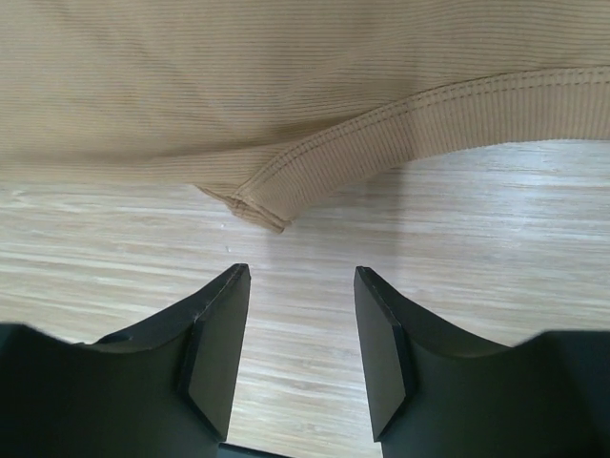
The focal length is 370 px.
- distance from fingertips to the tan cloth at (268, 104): 2.8 inches.
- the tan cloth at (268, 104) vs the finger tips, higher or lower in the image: Higher.
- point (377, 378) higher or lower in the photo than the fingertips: Lower.
